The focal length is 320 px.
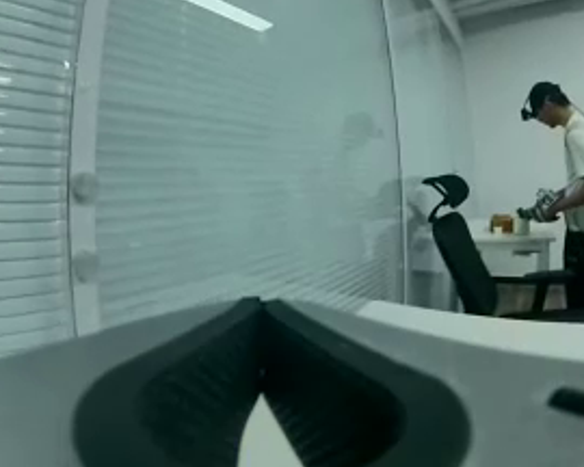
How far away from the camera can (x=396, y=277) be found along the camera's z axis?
4.013ft

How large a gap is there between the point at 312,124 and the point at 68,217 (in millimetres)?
563

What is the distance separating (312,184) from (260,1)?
43.3 cm

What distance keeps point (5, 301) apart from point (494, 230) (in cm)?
235.1

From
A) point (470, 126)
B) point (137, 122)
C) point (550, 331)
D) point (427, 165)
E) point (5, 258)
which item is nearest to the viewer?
point (5, 258)

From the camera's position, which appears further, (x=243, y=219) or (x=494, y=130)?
(x=494, y=130)

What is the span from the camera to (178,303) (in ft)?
1.644

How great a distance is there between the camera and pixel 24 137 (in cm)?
29.6

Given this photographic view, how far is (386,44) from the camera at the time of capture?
3.598 feet

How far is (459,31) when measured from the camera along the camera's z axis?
2610 millimetres

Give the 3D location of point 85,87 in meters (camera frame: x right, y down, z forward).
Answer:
(-0.260, -0.170, 0.332)

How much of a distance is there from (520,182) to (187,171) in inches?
128.23

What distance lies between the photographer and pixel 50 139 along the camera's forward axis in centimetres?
31.9

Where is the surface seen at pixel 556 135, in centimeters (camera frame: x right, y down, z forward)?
(250.8, -76.2, 253.0)

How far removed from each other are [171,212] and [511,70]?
137.95 inches

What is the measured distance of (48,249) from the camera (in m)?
0.339

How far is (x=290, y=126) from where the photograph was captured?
676 mm

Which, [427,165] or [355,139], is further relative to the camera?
[427,165]

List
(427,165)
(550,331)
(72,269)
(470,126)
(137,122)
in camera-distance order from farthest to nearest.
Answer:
(470,126) → (427,165) → (550,331) → (137,122) → (72,269)

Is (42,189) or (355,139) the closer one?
(42,189)

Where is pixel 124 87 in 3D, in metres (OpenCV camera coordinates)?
(-0.233, -0.191, 0.382)

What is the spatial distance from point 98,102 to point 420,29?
1796 mm

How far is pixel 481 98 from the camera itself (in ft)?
9.121
